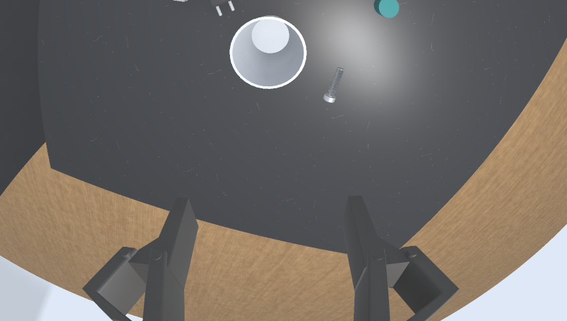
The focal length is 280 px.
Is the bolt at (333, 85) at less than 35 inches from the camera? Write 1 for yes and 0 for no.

1

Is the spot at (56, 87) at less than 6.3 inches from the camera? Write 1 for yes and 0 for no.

0

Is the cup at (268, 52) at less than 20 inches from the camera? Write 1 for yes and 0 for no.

1

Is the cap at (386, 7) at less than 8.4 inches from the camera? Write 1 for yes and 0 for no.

0

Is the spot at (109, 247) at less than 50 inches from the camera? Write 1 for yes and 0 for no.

0

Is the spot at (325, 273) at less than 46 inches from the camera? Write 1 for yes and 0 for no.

0

